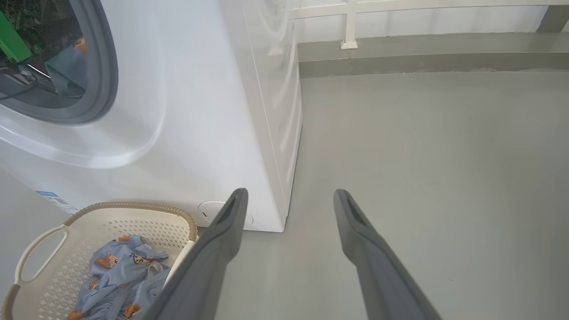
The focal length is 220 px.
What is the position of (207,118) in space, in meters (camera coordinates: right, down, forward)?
(-0.088, -0.068, 0.251)

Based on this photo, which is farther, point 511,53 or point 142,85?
point 511,53

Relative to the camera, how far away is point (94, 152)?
1.195 ft

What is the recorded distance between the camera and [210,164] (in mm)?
309

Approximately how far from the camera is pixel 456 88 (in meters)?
0.73

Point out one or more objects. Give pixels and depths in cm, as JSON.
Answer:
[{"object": "grey gasket", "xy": [107, 80], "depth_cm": 25.3}]

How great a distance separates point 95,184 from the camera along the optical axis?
413mm

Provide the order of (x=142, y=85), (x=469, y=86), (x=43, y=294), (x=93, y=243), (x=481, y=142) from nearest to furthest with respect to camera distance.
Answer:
1. (x=142, y=85)
2. (x=43, y=294)
3. (x=93, y=243)
4. (x=481, y=142)
5. (x=469, y=86)

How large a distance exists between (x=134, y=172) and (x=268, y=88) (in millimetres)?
256

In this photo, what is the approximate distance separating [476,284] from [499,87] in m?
0.71

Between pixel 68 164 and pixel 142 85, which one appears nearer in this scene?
pixel 142 85

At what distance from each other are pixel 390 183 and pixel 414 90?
462mm

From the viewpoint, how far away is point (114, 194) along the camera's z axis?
1.399 feet

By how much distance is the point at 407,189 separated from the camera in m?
0.48

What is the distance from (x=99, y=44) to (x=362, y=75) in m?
0.88

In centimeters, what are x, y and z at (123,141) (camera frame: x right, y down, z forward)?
(-24.6, -5.6, 33.1)

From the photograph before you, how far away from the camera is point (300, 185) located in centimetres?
54.0

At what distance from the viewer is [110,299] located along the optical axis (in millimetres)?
361
